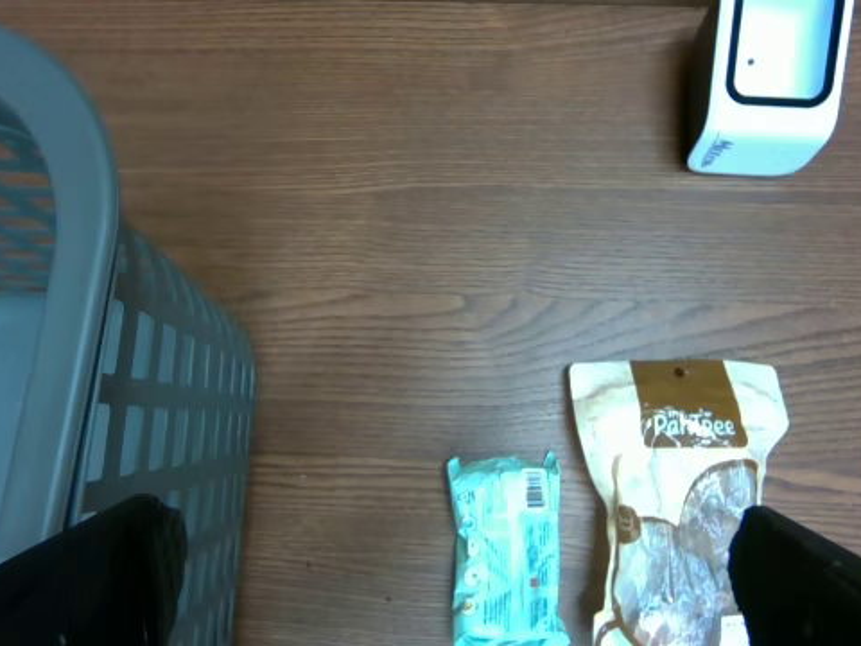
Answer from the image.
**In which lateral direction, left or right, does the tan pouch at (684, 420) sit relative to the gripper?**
That's right.

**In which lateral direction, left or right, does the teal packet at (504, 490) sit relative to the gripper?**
That's right.

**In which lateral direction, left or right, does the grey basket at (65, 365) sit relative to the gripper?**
That's left.

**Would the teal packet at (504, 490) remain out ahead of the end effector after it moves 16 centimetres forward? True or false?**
true

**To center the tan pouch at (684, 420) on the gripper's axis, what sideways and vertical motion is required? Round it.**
To line the gripper up with the tan pouch at (684, 420) in its own frame, it should move 16 centimetres to the right and 16 centimetres down.

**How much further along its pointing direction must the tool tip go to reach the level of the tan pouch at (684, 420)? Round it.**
Roughly 25 centimetres.

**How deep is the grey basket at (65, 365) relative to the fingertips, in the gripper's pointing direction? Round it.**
Roughly 4 centimetres.

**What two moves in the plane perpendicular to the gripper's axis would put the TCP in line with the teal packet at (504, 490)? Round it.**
You'd move 4 centimetres to the right and 20 centimetres down.

